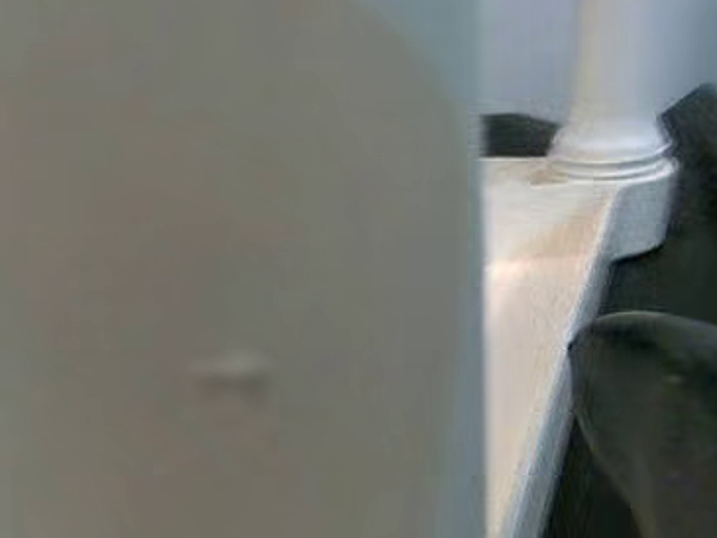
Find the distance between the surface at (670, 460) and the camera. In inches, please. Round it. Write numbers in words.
Three inches
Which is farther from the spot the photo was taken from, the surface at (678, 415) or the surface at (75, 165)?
The surface at (678, 415)
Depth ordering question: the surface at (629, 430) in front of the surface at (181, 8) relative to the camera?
No
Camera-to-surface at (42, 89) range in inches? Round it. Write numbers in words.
Two inches
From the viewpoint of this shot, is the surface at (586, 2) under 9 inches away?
No
